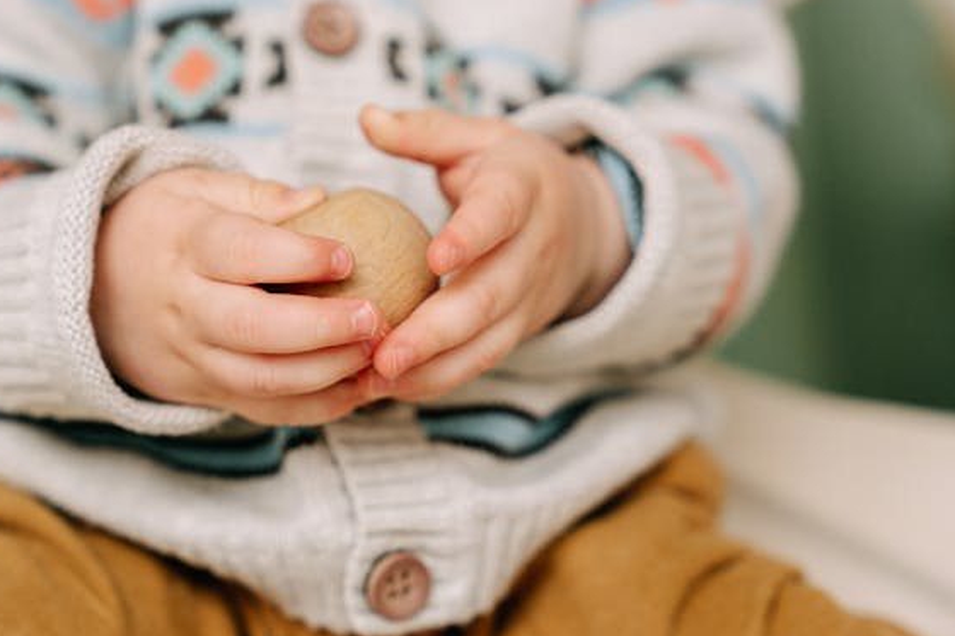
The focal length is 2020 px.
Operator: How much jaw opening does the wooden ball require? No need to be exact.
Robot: 0.04 metres
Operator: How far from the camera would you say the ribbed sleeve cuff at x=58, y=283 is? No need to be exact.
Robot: 0.57 metres
